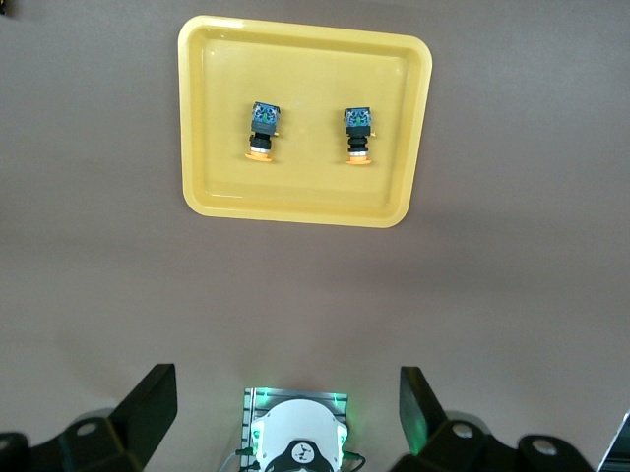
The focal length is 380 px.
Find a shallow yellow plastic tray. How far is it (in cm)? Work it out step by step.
Position in the image: (313, 71)
Edges: (181, 113), (420, 135)
Size in pixels = √((420 - 181)² + (135 - 113)²) = 240 px
Actual size ≈ 33.0 cm
Depth = focal length · actual size / size in pixels = 380 · 33.0 / 240 = 52.2 cm
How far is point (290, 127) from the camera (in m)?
0.550
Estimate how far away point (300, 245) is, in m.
0.611
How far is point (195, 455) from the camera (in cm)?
75.6
